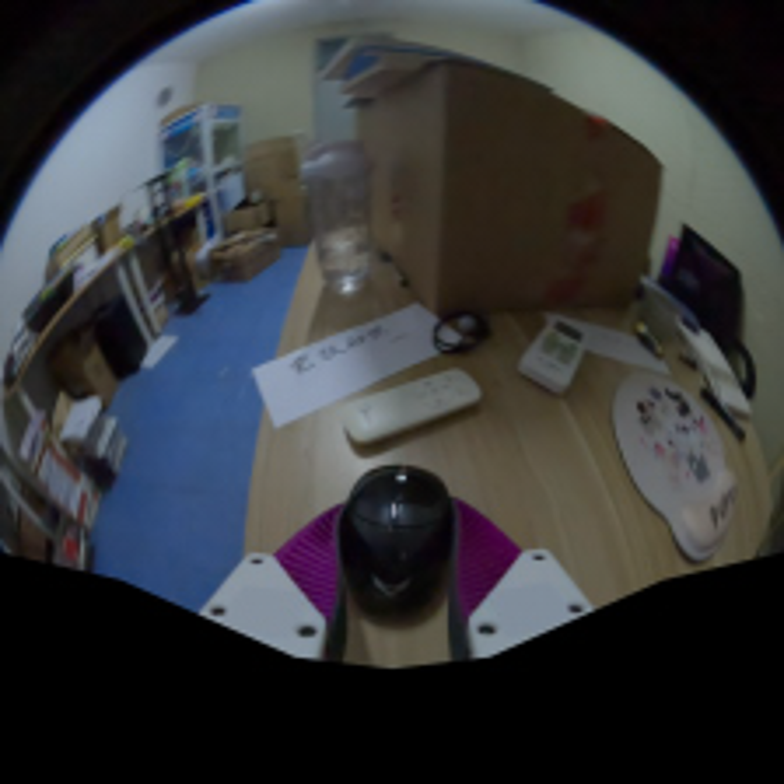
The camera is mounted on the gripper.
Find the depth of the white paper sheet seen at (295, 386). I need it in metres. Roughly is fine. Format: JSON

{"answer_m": 0.29}

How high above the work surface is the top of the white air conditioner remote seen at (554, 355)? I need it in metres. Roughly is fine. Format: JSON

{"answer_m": 0.02}

